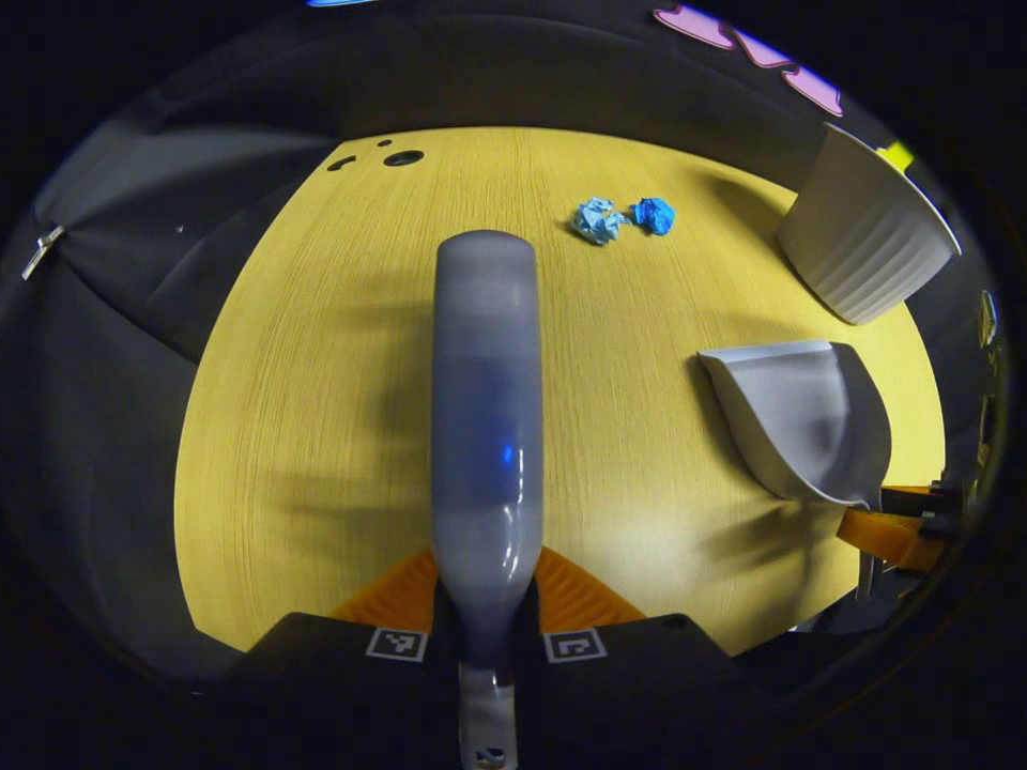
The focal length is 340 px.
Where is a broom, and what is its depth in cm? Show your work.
Location: (487, 417)
Edges: (431, 500), (541, 500)
Size in the image = 541 − 431 = 110 px
Real size ≈ 3.6 cm
Depth = focal length × real size ÷ size in the image = 340 × 3.6 ÷ 110 = 11.1 cm
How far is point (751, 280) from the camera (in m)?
0.249
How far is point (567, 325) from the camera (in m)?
0.231
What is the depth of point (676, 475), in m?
0.189
